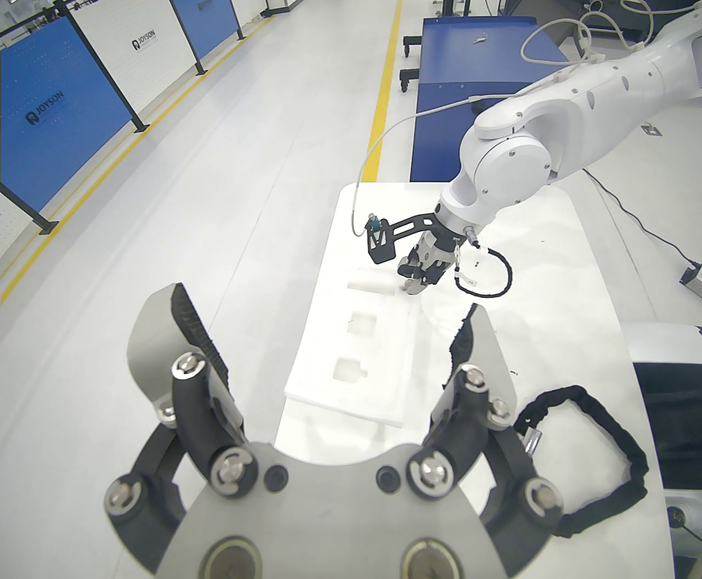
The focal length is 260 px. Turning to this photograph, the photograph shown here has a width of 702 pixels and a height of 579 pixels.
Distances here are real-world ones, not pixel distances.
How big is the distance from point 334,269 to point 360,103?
2367 mm

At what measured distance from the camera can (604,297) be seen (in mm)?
489

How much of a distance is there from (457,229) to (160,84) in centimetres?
410.3

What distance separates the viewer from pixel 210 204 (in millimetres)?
1813

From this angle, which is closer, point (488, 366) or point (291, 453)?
point (488, 366)

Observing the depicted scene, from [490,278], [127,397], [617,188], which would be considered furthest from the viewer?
[617,188]

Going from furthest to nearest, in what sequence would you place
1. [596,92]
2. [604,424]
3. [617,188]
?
[617,188] → [604,424] → [596,92]

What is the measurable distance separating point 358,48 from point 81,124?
3.04 metres

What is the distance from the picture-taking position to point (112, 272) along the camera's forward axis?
5.277ft

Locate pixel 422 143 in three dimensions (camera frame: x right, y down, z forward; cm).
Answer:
(24.3, -42.1, 72.1)

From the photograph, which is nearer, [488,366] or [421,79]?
[488,366]

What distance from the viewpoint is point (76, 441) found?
3.497 ft

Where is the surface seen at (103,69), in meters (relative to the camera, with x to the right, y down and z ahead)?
(-2.197, -2.132, 2.217)

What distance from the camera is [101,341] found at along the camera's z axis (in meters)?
1.34

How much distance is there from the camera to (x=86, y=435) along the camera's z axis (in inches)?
42.43

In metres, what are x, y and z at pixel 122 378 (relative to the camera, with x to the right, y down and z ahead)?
(-1.017, 0.401, 1.203)

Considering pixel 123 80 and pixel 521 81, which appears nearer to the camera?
pixel 521 81

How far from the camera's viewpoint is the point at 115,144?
2554 millimetres

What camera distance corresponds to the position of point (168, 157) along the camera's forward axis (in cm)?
227.3

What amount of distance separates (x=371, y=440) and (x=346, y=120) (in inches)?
94.91

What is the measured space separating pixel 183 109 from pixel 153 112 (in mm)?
429

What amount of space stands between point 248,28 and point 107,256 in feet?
16.80

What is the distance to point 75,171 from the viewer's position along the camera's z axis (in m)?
2.20
